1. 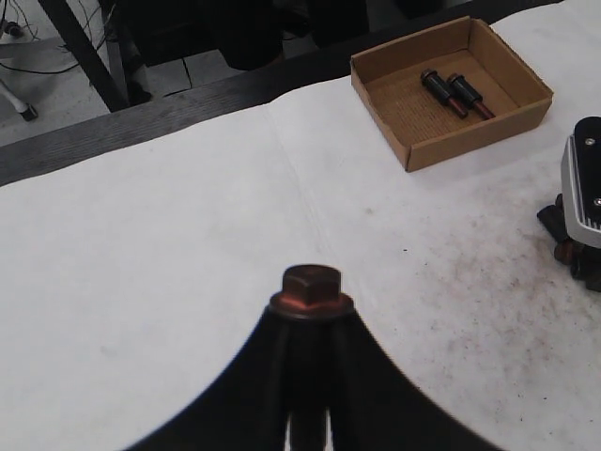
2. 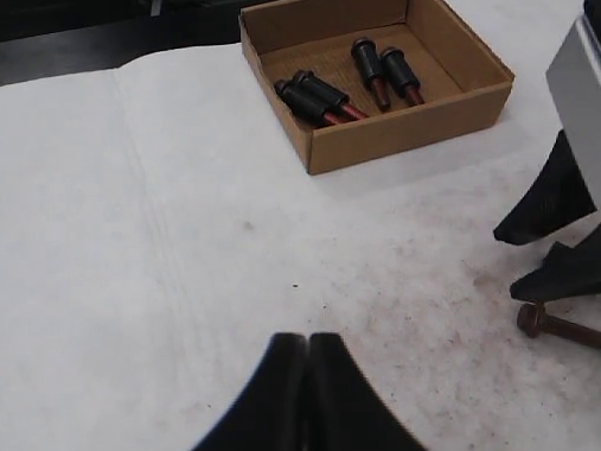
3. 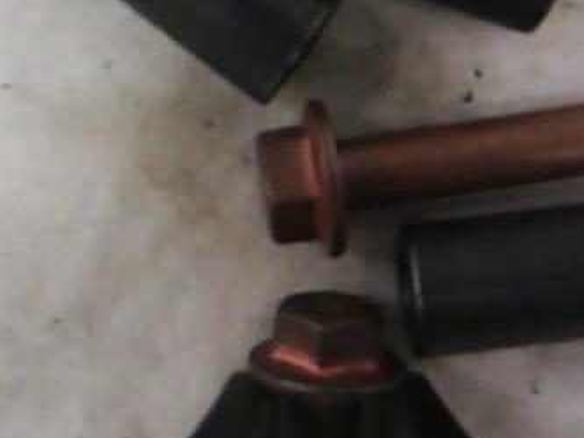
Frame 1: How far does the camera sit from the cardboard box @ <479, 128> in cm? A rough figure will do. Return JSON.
{"answer_cm": 45}
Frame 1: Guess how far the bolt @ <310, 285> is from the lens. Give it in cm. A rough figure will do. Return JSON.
{"answer_cm": 11}
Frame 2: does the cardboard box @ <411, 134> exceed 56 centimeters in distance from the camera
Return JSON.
{"answer": false}
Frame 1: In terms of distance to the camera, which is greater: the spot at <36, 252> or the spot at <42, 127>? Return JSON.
{"answer": "spot at <42, 127>"}
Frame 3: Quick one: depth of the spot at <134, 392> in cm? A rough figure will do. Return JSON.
{"answer_cm": 12}
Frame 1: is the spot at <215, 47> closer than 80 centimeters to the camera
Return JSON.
{"answer": false}
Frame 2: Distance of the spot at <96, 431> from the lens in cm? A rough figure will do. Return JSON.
{"answer_cm": 29}
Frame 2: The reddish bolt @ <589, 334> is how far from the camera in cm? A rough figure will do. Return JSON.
{"answer_cm": 32}
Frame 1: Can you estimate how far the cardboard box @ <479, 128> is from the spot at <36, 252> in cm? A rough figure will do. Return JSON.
{"answer_cm": 46}
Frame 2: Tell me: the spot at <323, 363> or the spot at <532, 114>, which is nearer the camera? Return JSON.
{"answer": "spot at <323, 363>"}
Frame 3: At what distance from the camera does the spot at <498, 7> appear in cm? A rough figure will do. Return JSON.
{"answer_cm": 11}
